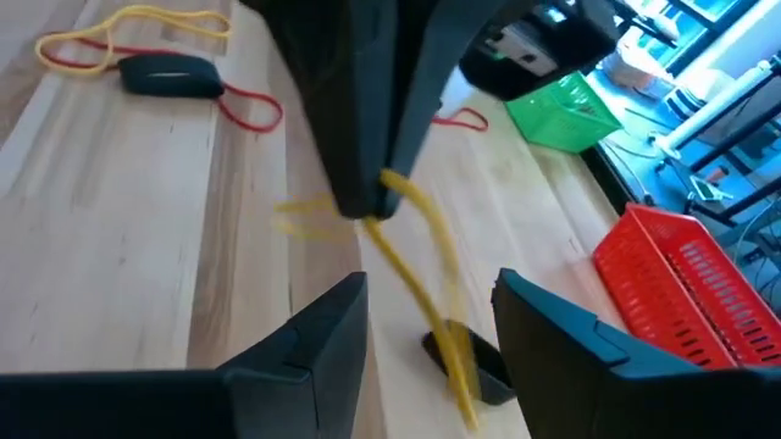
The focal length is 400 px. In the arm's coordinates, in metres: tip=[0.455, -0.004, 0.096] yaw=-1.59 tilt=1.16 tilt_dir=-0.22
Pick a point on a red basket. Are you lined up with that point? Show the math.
Red basket: pixel (692, 309)
Going straight down, the gripper lands at: (322, 403)
Offset right in the picture ≈ 0.233 m
Offset up in the picture ≈ 0.078 m
Picture right, in the arm's axes = (cos(yaw), sin(yaw)) = (cos(-1.59), sin(-1.59)) = (-0.019, -1.000)
Picture up, in the arm's axes = (-sin(yaw), cos(yaw)) = (1.000, -0.019)
Move = offset right × picture right + offset up × picture up = 0.233 × (-0.019, -1.000) + 0.078 × (1.000, -0.019) = (0.074, -0.234) m
Goal = tip + move = (0.455, -0.004) + (0.074, -0.234) = (0.529, -0.238) m
Length of the move = √(0.074² + (-0.234)²) = 0.245 m
Lined up (within 0.02 m)? 0.245 ≥ 0.02, so no
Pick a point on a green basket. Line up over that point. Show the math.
Green basket: pixel (563, 116)
Going straight down, the gripper lands at: (322, 403)
Offset right in the picture ≈ 0.196 m
Offset up in the picture ≈ 0.294 m
Picture right, in the arm's axes = (cos(yaw), sin(yaw)) = (cos(-1.59), sin(-1.59)) = (-0.019, -1.000)
Picture up, in the arm's axes = (-sin(yaw), cos(yaw)) = (1.000, -0.019)
Move = offset right × picture right + offset up × picture up = 0.196 × (-0.019, -1.000) + 0.294 × (1.000, -0.019) = (0.290, -0.202) m
Goal = tip + move = (0.455, -0.004) + (0.290, -0.202) = (0.745, -0.206) m
Length of the move = √(0.290² + (-0.202)²) = 0.353 m
Lined up to begin with (within 0.02 m)? 0.353 ≥ 0.02, so no
